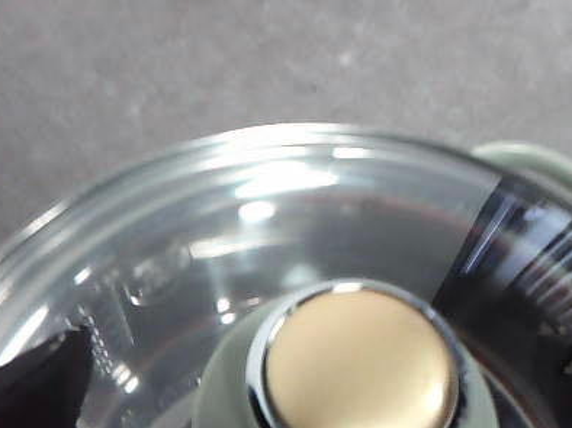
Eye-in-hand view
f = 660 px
> Before approaching the knob at pixel x=349, y=418, how far must I move horizontally and vertically to be lined up? No need to be exact.
Right by 7 mm, then down by 13 mm.
